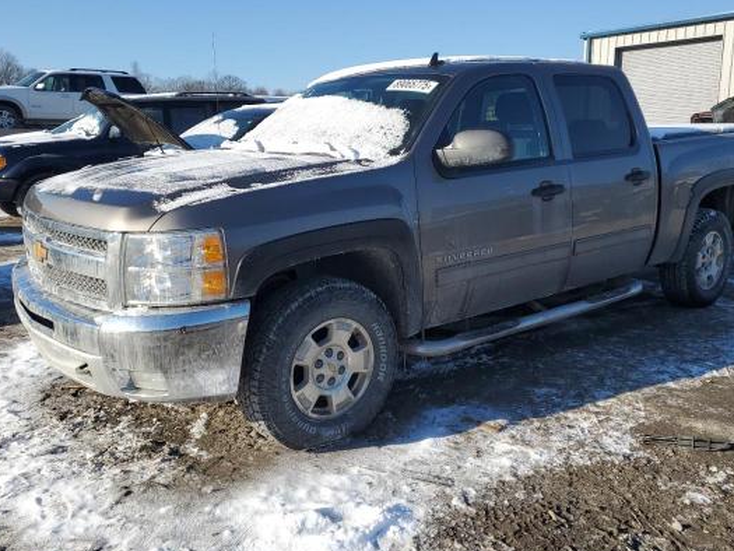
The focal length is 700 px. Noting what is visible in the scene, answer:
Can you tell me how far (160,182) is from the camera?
11.1 ft

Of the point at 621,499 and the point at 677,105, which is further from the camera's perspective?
the point at 677,105

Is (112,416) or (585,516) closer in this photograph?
(585,516)

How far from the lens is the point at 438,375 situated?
4399 millimetres

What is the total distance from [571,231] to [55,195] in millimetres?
2932

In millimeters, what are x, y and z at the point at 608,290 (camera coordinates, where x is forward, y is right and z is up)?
(5131, 1784, -108)

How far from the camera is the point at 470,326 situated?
14.6 feet

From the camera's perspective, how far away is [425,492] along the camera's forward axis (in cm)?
306

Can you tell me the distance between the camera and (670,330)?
5246 mm

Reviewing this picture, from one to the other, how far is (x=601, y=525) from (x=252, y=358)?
5.39 ft

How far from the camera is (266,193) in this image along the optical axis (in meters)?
3.14

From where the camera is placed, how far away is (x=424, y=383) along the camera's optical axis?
4273 millimetres

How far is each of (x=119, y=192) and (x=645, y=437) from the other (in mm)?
2845

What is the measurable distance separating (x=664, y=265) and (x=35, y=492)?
468cm

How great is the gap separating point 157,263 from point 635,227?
3301 millimetres

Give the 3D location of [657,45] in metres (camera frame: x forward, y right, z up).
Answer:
(19.47, 8.23, 6.51)

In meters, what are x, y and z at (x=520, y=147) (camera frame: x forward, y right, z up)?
(4.14, 0.92, 0.76)

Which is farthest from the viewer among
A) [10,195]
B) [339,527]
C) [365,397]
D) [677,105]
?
[677,105]

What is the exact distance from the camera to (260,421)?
3.30 meters

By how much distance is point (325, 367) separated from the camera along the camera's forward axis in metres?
3.43

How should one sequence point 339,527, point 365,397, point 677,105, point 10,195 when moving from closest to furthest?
point 339,527 → point 365,397 → point 10,195 → point 677,105

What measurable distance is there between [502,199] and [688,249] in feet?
7.66

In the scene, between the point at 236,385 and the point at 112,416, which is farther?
the point at 112,416
